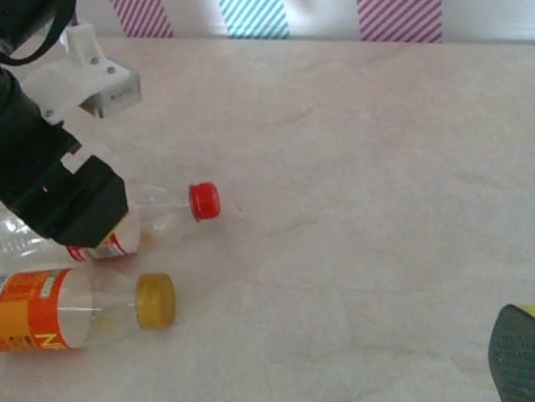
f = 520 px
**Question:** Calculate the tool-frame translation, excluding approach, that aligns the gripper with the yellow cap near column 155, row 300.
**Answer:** left by 2.1 inches, down by 7.4 inches

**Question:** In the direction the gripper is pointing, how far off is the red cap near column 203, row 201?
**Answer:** 10.7 inches

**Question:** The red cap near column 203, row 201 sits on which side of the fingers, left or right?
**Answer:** left

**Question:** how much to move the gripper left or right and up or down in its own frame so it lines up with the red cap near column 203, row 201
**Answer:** left by 0.8 inches, down by 5.8 inches

